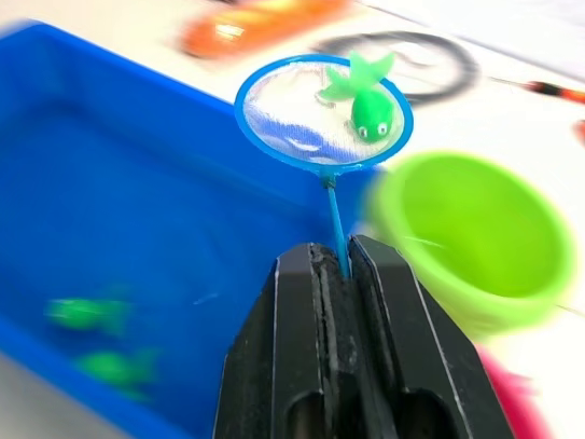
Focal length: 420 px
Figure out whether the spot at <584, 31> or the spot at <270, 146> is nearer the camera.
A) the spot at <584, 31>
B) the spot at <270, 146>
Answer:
B)
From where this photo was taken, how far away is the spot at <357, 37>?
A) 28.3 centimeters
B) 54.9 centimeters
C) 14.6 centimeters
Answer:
B)
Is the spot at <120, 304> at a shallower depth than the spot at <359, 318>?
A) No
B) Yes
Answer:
A)
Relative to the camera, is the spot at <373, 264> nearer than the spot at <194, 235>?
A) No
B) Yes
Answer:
B)
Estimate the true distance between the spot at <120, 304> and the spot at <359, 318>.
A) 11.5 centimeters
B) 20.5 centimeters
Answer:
B)
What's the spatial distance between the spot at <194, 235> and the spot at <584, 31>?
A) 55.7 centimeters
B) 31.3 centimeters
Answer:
A)
